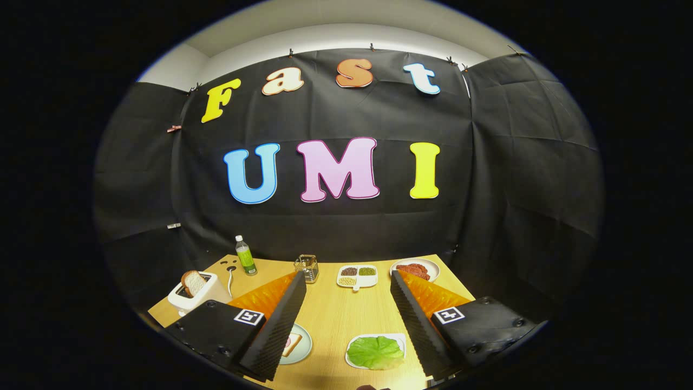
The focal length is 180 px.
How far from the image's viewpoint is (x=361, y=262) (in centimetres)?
79.9

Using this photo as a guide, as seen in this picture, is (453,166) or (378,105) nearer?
(378,105)

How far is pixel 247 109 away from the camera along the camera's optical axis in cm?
73.4

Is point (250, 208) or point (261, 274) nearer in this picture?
point (261, 274)

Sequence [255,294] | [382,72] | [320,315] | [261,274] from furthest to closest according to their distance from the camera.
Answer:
[382,72] → [261,274] → [320,315] → [255,294]

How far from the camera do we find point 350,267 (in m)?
0.724

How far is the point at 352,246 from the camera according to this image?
2.829 ft

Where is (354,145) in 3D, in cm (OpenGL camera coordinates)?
(1.7, 30.1, -79.1)

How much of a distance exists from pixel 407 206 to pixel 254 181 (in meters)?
0.778

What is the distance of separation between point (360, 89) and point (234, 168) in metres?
0.818

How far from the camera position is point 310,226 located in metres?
0.840

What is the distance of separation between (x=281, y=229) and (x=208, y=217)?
51.0cm

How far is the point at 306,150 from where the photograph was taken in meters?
0.781

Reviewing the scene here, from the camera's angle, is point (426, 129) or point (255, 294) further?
point (426, 129)

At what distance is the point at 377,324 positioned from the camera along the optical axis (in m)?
0.385

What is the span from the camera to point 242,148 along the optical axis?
764mm

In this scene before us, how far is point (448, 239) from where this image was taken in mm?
915

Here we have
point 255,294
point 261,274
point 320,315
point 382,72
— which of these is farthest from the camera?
point 382,72

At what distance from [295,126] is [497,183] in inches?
45.33

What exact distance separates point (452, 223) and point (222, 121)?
1513 millimetres

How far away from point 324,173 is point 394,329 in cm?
74.9

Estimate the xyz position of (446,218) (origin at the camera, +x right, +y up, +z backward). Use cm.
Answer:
(53.4, -10.5, -88.8)

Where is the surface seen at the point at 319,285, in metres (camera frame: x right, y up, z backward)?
(-0.125, -0.371, -0.616)
